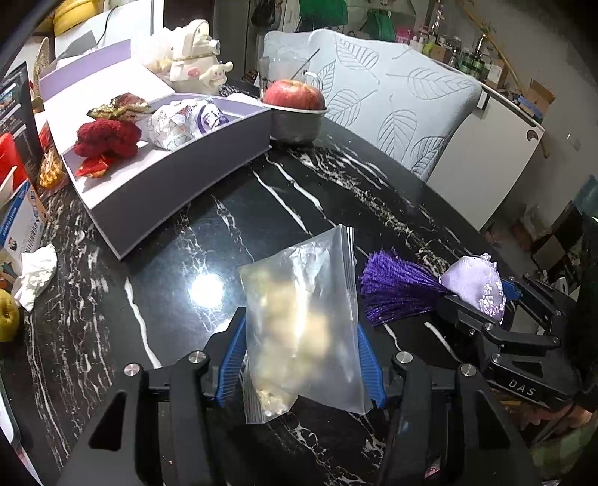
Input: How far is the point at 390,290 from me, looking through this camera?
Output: 0.149 meters
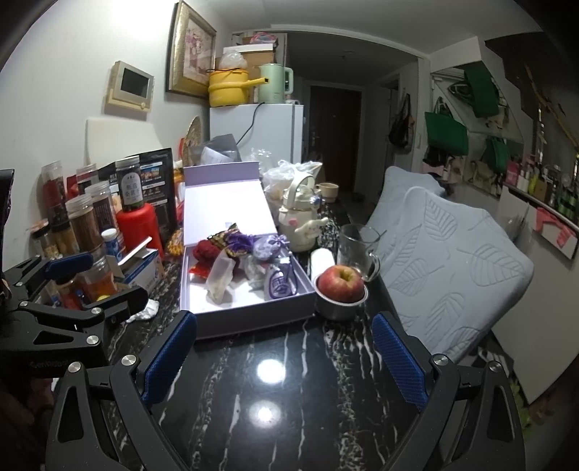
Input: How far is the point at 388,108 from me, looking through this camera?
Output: 2.498 meters
